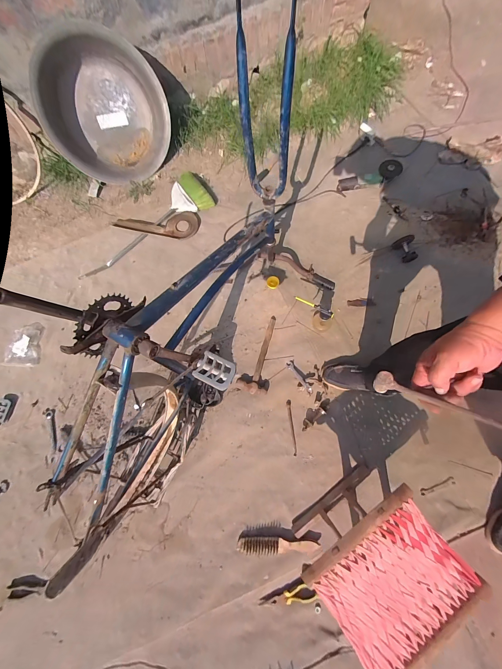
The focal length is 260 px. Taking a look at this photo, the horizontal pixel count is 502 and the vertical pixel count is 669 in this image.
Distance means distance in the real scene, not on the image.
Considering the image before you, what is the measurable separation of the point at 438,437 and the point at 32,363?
161.1cm

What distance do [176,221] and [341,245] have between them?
81.8 cm

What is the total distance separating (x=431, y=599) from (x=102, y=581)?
925 mm

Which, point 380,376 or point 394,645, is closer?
point 380,376

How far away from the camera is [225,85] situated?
151.9cm

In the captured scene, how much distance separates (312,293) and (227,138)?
1.125 meters

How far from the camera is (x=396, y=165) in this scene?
1.184m

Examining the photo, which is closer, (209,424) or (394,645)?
(394,645)

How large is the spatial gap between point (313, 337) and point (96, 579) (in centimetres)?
109.6

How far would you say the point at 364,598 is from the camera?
0.558m

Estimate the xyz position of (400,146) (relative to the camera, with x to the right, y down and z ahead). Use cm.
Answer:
(74.0, -93.2, 127.5)

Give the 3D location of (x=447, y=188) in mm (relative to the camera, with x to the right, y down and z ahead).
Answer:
(889, -660, 1164)

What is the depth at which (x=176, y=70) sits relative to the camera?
139.1 cm

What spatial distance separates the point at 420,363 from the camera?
391mm

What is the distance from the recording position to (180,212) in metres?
1.325

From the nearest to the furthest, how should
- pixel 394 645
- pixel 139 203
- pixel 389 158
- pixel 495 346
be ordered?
1. pixel 495 346
2. pixel 394 645
3. pixel 389 158
4. pixel 139 203

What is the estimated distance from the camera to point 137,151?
1459 millimetres

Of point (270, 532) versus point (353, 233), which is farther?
point (353, 233)

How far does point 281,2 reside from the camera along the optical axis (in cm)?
136.1

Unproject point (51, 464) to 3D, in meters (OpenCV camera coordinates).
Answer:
(-0.747, 0.485, 0.961)

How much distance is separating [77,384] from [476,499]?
149.8cm

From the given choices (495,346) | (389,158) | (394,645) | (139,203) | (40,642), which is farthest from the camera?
(139,203)

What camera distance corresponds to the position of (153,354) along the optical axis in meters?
0.456
